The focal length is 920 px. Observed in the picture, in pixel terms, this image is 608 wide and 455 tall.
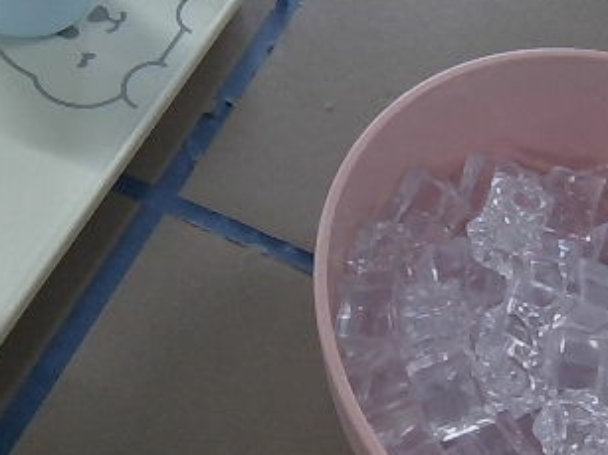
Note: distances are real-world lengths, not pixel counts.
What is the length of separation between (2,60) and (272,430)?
196mm

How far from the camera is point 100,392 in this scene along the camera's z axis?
1.095ft

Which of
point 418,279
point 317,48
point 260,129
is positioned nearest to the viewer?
point 418,279

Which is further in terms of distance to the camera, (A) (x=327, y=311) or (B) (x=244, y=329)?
(B) (x=244, y=329)

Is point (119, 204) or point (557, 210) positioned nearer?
point (557, 210)

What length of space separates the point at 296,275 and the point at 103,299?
0.238 ft

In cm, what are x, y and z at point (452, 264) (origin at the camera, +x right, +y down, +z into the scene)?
(4.9, 1.2, 30.2)

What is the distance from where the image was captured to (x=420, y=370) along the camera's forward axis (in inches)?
10.86

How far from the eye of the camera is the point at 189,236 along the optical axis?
37.5 centimetres

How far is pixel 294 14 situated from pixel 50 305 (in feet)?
0.606

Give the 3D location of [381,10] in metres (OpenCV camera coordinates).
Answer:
(0.038, -0.105, 0.459)

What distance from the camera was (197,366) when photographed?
1.125 feet

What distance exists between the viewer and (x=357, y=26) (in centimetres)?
45.1

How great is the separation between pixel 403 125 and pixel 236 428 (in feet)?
0.403

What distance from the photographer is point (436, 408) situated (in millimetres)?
272

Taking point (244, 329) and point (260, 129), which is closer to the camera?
point (244, 329)

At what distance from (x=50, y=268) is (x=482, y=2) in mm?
254

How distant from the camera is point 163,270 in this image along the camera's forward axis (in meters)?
0.365

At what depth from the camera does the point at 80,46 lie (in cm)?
42.1

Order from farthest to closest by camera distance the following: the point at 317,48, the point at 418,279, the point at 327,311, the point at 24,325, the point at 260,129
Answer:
1. the point at 317,48
2. the point at 260,129
3. the point at 24,325
4. the point at 418,279
5. the point at 327,311

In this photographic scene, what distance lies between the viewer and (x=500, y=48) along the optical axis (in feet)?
1.495

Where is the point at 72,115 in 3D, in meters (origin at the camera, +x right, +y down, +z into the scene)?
(-0.093, -0.045, 0.399)

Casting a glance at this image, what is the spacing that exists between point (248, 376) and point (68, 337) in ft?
0.215
